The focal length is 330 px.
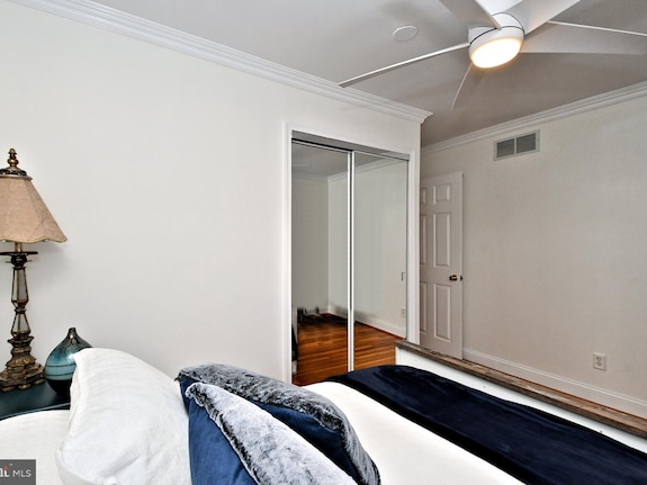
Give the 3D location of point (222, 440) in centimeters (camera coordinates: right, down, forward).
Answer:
(-22, 43, 72)

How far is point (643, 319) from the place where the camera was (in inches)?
107

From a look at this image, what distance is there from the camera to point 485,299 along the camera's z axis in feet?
12.4

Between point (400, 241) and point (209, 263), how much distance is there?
6.23 feet

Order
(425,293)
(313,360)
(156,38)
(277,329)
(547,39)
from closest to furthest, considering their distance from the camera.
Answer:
(547,39), (156,38), (277,329), (313,360), (425,293)

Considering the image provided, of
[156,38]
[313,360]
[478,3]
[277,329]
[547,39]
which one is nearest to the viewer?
[478,3]

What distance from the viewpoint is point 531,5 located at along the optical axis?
55.0 inches

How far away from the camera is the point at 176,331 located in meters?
2.06

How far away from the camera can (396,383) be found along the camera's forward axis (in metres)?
1.59

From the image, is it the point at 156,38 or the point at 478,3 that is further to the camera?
the point at 156,38

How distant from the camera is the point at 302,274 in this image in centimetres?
278

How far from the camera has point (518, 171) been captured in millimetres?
3507

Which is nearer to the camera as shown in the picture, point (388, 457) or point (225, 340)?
point (388, 457)

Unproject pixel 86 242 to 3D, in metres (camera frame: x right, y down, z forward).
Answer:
(-1.31, 0.00, 1.80)

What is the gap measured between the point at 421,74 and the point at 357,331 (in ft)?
7.25

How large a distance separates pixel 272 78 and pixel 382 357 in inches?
103

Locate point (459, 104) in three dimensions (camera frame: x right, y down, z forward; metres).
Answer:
(1.25, -1.27, 3.07)

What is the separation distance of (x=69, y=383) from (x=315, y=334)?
186 cm

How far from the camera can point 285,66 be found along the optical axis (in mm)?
2390

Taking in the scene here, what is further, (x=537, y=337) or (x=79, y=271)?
(x=537, y=337)

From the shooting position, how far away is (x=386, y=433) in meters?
1.21

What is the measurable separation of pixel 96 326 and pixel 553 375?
12.5 ft

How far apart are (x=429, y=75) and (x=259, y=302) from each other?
2121 mm
